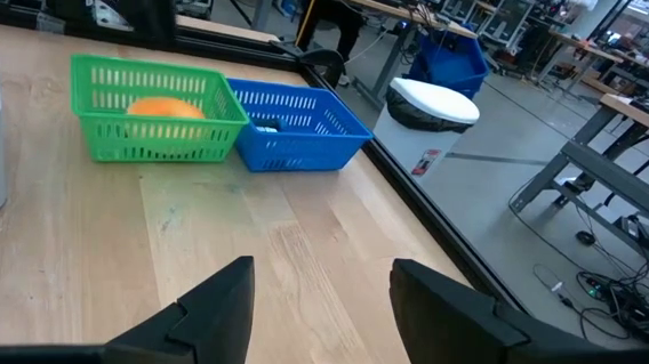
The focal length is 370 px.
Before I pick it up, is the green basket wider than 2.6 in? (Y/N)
Y.
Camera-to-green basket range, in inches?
13.6
